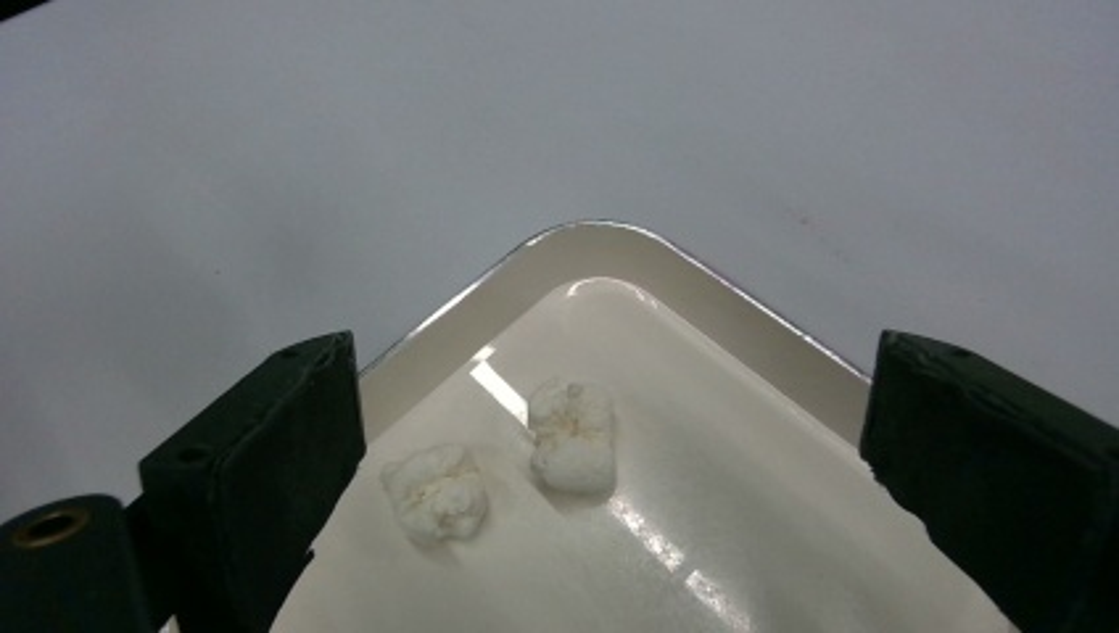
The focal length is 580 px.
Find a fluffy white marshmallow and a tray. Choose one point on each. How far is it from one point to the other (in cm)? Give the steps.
Fluffy white marshmallow: pixel (434, 481), depth ≈ 13.4 cm
Tray: pixel (748, 534), depth ≈ 13.1 cm
Difference across the image ≈ 7.4 cm
Depth difference = 13.4 − 13.1 = 0.3 cm
Total distance = √(difference across the image² + depth difference²) = √(7.4² + 0.3²) = 7.4 cm
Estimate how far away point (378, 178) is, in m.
0.211
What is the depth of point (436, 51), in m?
0.249
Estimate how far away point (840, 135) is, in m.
0.197
